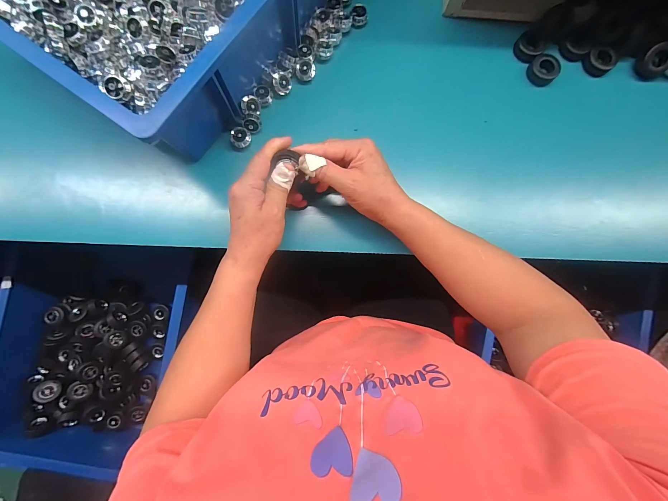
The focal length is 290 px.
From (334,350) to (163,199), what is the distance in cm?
28.0

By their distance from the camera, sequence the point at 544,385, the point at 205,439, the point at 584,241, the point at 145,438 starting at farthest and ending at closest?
the point at 584,241
the point at 145,438
the point at 544,385
the point at 205,439

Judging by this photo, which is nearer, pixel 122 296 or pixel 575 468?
pixel 575 468

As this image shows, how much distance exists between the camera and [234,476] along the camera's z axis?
6.94 inches

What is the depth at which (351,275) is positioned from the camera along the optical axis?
0.584m

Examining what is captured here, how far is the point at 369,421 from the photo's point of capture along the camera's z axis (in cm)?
19.8

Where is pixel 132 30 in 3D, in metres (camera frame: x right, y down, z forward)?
(-0.232, -0.253, 0.332)

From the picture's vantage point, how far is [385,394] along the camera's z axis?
0.220 metres

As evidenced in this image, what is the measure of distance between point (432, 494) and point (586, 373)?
15.7 cm

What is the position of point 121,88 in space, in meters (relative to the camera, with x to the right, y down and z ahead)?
(-0.221, -0.169, 0.300)

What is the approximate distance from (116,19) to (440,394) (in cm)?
54.9

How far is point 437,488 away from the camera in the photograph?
0.511ft

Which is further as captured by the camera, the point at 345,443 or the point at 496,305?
the point at 496,305

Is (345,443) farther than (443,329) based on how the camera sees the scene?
No

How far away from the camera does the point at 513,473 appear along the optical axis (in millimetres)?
163

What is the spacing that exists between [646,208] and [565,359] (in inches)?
11.95

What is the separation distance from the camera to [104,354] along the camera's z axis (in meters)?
0.525

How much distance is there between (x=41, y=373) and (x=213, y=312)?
502 mm

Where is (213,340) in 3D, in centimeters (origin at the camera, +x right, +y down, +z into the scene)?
(-12.2, 9.1, 29.1)

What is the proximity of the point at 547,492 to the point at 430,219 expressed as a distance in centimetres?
22.2

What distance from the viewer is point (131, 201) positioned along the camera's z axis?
36.1cm

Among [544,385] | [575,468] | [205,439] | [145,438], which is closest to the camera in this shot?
[575,468]

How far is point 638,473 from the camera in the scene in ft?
0.508
